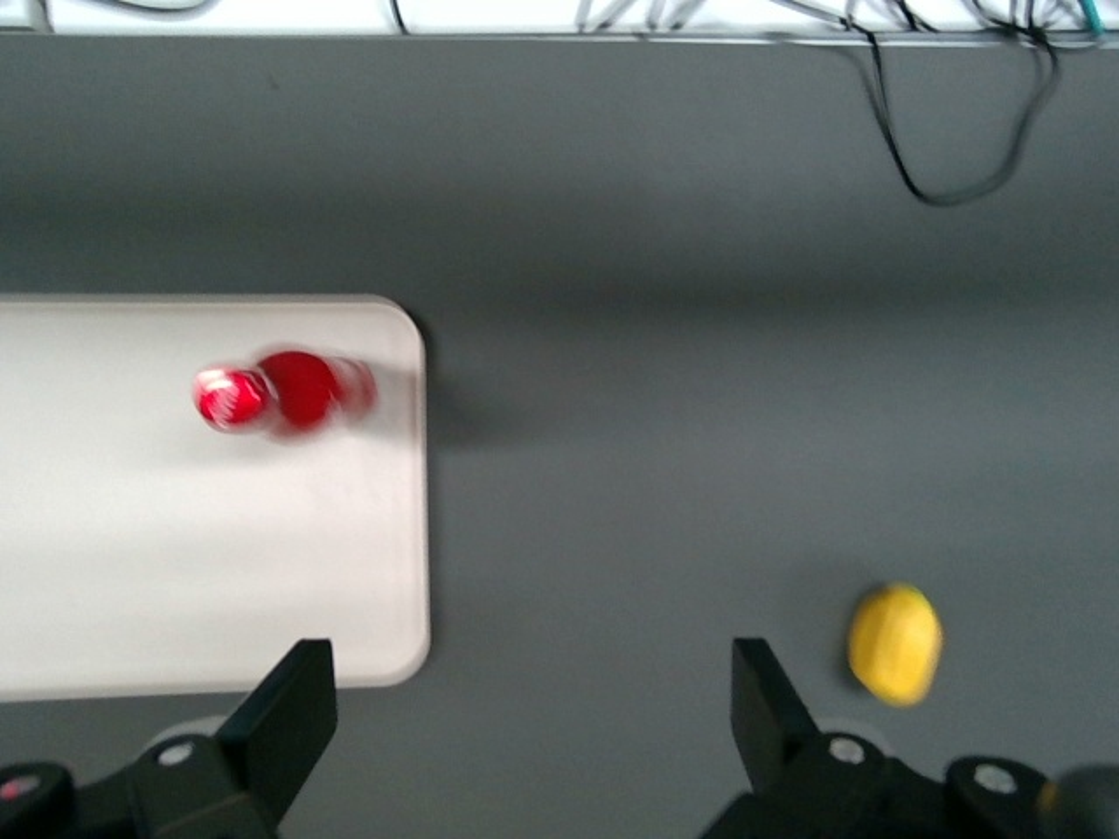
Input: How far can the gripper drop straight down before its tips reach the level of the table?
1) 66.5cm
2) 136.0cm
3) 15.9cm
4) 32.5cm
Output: 4)
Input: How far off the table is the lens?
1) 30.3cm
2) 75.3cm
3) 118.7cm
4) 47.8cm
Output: 4)
